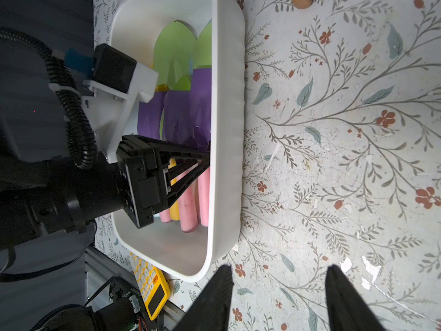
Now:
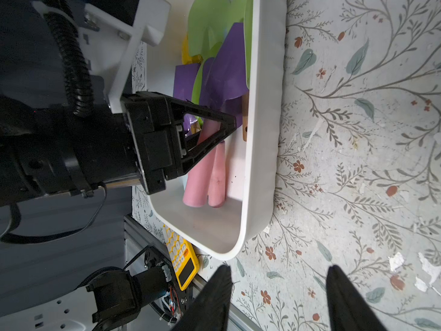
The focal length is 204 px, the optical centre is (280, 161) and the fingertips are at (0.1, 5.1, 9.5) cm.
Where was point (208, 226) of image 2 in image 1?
[177, 250]
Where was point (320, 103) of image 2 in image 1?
[277, 130]
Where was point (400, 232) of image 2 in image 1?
[347, 240]
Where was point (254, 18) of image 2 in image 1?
[213, 65]
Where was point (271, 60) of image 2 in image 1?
[231, 95]
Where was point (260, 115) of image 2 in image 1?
[223, 143]
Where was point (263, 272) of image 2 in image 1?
[233, 290]
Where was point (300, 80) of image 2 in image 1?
[259, 109]
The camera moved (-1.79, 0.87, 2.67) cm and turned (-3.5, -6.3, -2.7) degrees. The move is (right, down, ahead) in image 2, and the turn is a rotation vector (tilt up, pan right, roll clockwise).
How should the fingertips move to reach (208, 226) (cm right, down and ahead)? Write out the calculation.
Match in image 1: (177, 250)
Lens distortion: small
With the camera's turn undone = (177, 250) rotated by (3.5, 6.3, 2.7) degrees = (202, 228)
Shift in x = 202 − 208 = -6 px, too small to triangulate
Depth by eye ≈ 28.8 cm
Right of the camera ≈ -10.2 cm
Down from the camera ≈ 8.7 cm
From the fingertips = (right, down, depth) − fingertips = (-10.2, 8.7, 28.8) − (0.1, 5.1, 9.5) = (-10.3, 3.6, 19.3) cm
If I closed now, would that point be between the fingertips? no
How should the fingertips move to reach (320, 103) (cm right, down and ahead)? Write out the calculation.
Match in image 1: (277, 130)
Lens distortion: small
With the camera's turn undone = (277, 130) rotated by (3.5, 6.3, 2.7) degrees = (301, 117)
Shift in x = 301 − 320 = -19 px
Pixels from centre = 301 − 280 = 21 px
Depth = (focal length × move right − pixels from centre × move ahead) / shift = (204 × (-1.79) − 21 × 2.67) / (-19) = (-365.16 − 56.07) / (-19) = -421.23 / (-19) = 22.2 cm
Right of the camera ≈ 4.4 cm
Down from the camera ≈ -5.9 cm
From the fingertips = (right, down, depth) − fingertips = (4.4, -5.9, 22.2) − (0.1, 5.1, 9.5) = (4.3, -11.0, 12.7) cm
If I closed now, would that point be between the fingertips? no
